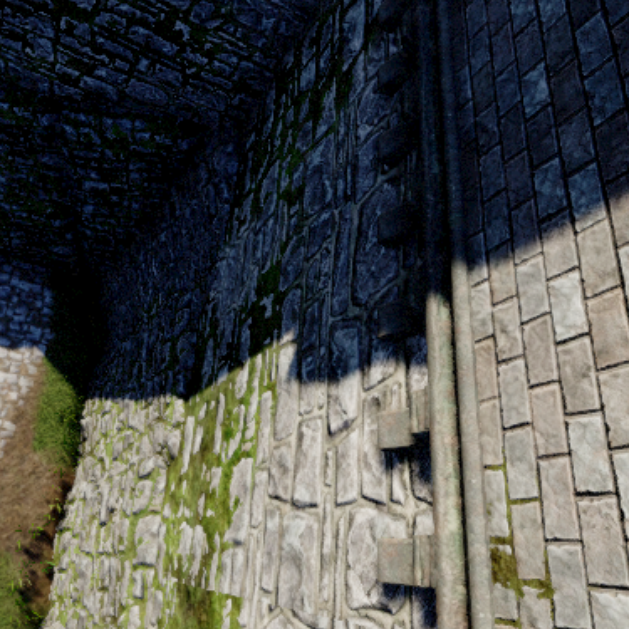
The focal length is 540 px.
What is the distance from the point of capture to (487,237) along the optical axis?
3.66 m

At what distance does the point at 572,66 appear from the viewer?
11.4 ft

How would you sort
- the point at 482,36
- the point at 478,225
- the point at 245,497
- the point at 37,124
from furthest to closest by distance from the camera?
1. the point at 37,124
2. the point at 245,497
3. the point at 482,36
4. the point at 478,225

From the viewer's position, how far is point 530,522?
2.82m

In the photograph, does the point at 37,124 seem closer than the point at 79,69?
No

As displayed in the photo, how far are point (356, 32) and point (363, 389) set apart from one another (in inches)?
204

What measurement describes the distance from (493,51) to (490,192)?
1.14 metres

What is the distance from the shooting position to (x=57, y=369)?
1418 centimetres

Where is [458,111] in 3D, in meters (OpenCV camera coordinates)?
(1.04, -1.50, 4.31)

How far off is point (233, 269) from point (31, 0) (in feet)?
19.6

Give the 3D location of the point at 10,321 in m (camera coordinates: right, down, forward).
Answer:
(-8.51, 0.20, 13.97)

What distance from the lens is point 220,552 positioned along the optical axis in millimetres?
7021

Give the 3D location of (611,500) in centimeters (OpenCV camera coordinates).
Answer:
(128, 83, 253)

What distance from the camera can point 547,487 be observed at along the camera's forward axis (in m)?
2.80

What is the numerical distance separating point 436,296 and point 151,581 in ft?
26.7

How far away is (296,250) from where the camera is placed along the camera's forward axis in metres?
7.52

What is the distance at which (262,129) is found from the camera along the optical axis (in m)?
10.4

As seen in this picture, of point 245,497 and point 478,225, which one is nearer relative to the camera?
point 478,225

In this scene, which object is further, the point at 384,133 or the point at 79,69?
the point at 79,69

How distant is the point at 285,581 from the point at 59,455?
10.4 m

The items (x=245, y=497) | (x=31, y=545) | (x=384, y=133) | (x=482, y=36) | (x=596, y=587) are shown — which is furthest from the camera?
(x=31, y=545)

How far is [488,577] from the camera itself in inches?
114

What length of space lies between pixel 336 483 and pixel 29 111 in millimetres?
10588
